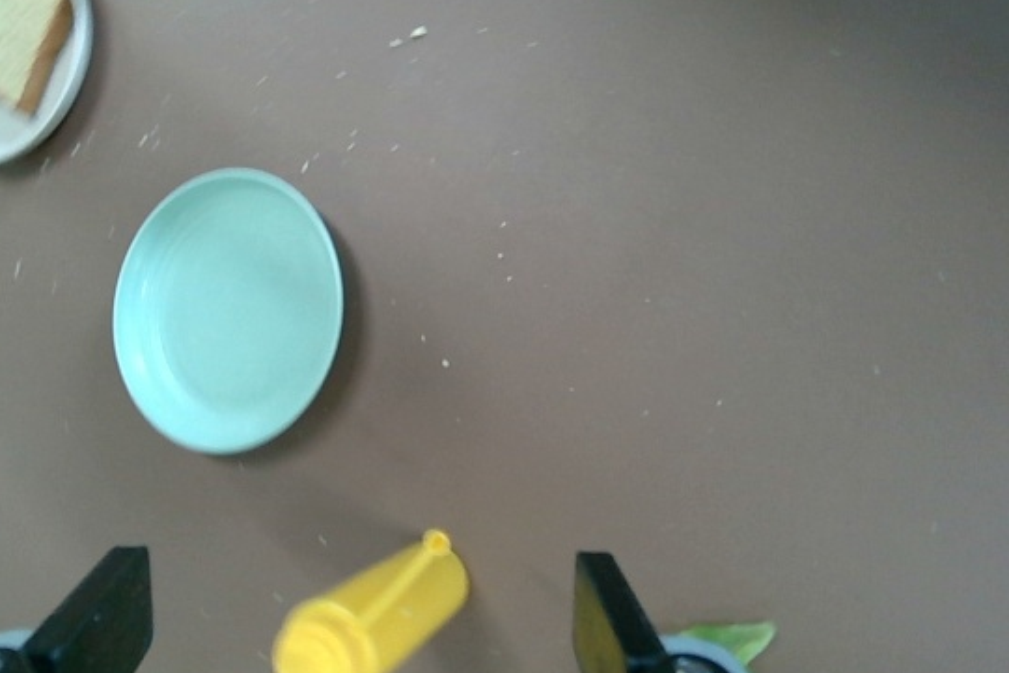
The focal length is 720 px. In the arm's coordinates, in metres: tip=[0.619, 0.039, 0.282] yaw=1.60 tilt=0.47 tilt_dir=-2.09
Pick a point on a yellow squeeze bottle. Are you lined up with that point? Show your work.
Yellow squeeze bottle: at (347, 636)
Going straight down, the gripper lands at: (589, 460)
Gap right in the image ≈ -0.082 m
Gap up in the image ≈ -0.067 m
Image right, in the arm's axes = (cos(yaw), sin(yaw)) = (cos(1.60), sin(1.60)) = (-0.029, 1.000)
Image up, in the arm's axes = (-sin(yaw), cos(yaw)) = (-1.000, -0.029)
Move = gap right × image right + gap up × image up = -0.082 × (-0.029, 1.000) + (-0.067) × (-1.000, -0.029) = (0.069, -0.080) m
Target = tip + move = (0.619, 0.039) + (0.069, -0.080) = (0.688, -0.041) m
Length of the move = √(0.069² + (-0.080)²) = 0.106 m
Lined up (within 0.02 m)? 0.106 ≥ 0.02, so no
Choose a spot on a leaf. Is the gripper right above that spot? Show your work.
Leaf: at (745, 638)
Going straight down, the gripper lands at: (589, 460)
Gap right in the image ≈ 0.079 m
Gap up in the image ≈ -0.090 m
Image right, in the arm's axes = (cos(yaw), sin(yaw)) = (cos(1.60), sin(1.60)) = (-0.029, 1.000)
Image up, in the arm's axes = (-sin(yaw), cos(yaw)) = (-1.000, -0.029)
Move = gap right × image right + gap up × image up = 0.079 × (-0.029, 1.000) + (-0.090) × (-1.000, -0.029) = (0.088, 0.082) m
Target = tip + move = (0.619, 0.039) + (0.088, 0.082) = (0.707, 0.121) m
Length of the move = √(0.088² + 0.082²) = 0.120 m
Lined up (within 0.02 m)? 0.120 ≥ 0.02, so no
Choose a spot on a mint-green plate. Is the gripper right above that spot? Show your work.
Mint-green plate: at (228, 297)
Going straight down, the gripper lands at: (589, 460)
Gap right in the image ≈ -0.256 m
Gap up in the image ≈ 0.113 m
Image right, in the arm's axes = (cos(yaw), sin(yaw)) = (cos(1.60), sin(1.60)) = (-0.029, 1.000)
Image up, in the arm's axes = (-sin(yaw), cos(yaw)) = (-1.000, -0.029)
Move = gap right × image right + gap up × image up = -0.256 × (-0.029, 1.000) + 0.113 × (-1.000, -0.029) = (-0.106, -0.259) m
Target = tip + move = (0.619, 0.039) + (-0.106, -0.259) = (0.513, -0.220) m
Length of the move = √((-0.106)² + (-0.259)²) = 0.280 m
Lined up (within 0.02 m)? 0.280 ≥ 0.02, so no
